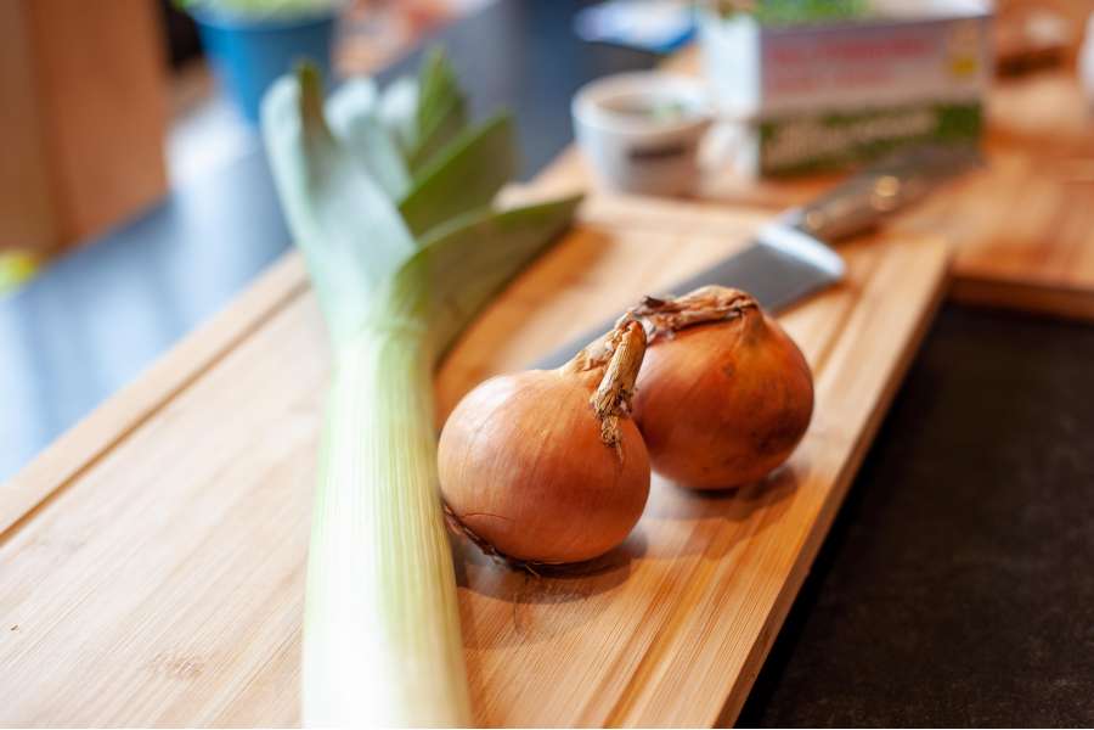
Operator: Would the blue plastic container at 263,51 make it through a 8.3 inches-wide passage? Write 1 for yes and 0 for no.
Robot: 1
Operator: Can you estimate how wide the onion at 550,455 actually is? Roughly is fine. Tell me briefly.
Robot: The onion at 550,455: about 3 inches.
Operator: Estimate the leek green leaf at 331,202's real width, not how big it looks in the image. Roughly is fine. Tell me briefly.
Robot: Looks like 2 inches.
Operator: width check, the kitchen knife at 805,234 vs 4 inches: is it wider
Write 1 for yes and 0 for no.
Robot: 0
